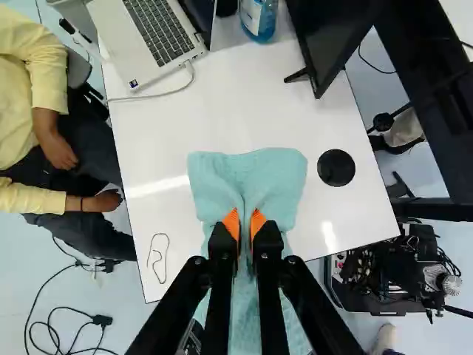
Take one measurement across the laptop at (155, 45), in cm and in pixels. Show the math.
Actual span ≈ 27.1 cm
Opposite edges: (105, 45), (208, 45)
Apparent span = 208 - 105 = 103 px
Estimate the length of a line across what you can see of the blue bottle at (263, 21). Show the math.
Actual span ≈ 8.5 cm
Opposite edges: (241, 21), (276, 21)
Apparent span = 276 - 241 = 35 px
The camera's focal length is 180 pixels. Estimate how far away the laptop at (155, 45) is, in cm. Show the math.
Depth = focal length · actual span / apparent span = 180 · 27.1 / 103 = 47.4 cm
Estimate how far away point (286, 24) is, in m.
0.451
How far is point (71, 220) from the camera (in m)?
0.630
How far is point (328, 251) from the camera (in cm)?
38.7
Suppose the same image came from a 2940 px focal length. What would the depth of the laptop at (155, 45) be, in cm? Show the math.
Depth = focal length · actual span / apparent span = 2940 · 27.1 / 103 = 773.5 cm
